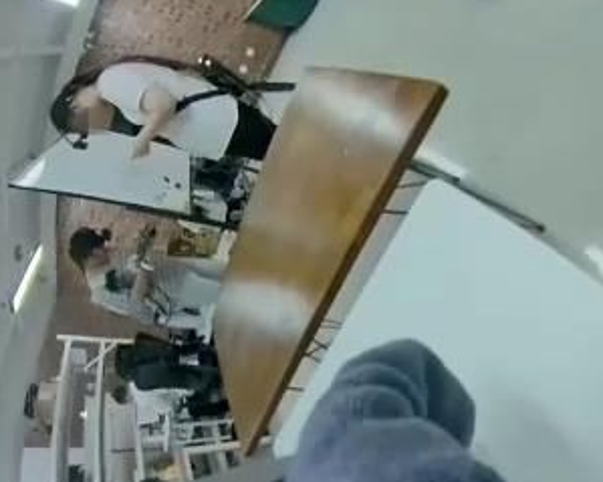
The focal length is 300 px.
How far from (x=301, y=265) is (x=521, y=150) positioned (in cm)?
90.2

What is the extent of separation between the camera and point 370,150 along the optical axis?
49.7cm

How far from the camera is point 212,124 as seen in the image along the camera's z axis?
52.51 inches

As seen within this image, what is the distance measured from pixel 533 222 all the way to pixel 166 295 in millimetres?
2087

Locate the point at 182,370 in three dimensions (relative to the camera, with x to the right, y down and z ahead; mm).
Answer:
(-969, 981, 2229)

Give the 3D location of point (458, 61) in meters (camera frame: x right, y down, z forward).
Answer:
(0.698, -0.882, 1.248)

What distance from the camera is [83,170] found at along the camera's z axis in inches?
56.87

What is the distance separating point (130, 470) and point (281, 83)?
15.251 feet

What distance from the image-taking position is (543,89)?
857mm

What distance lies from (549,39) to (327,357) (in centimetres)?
138.6

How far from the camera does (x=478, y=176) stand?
41.05 inches

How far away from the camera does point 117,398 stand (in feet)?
7.581

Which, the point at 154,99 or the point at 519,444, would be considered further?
the point at 154,99

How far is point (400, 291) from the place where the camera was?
0.342m

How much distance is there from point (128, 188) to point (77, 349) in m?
2.944

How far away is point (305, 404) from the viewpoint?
18.04 inches

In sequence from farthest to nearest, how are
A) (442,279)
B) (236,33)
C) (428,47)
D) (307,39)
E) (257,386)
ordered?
(236,33) → (307,39) → (428,47) → (257,386) → (442,279)

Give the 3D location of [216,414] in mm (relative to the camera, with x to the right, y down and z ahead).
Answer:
(-868, 1623, 2614)

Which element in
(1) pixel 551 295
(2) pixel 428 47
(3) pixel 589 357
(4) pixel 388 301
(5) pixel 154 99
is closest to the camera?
(3) pixel 589 357

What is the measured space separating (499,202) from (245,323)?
94.5cm

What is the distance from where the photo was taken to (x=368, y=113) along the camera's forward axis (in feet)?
1.729

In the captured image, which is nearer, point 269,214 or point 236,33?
point 269,214

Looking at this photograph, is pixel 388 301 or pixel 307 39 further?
pixel 307 39
